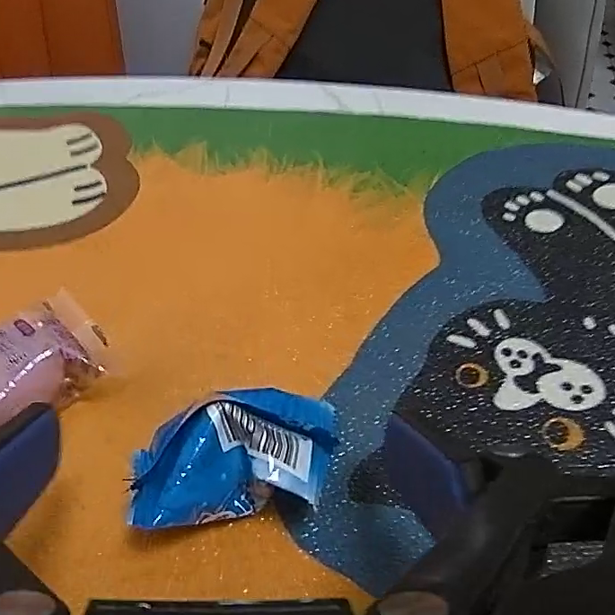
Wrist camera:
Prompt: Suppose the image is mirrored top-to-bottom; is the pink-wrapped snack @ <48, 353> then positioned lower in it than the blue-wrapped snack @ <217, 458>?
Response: yes

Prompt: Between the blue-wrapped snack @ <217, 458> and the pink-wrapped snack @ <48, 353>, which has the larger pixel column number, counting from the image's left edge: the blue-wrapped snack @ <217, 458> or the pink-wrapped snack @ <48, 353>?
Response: the blue-wrapped snack

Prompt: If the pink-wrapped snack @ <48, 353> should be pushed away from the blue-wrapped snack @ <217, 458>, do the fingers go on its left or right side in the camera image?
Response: right

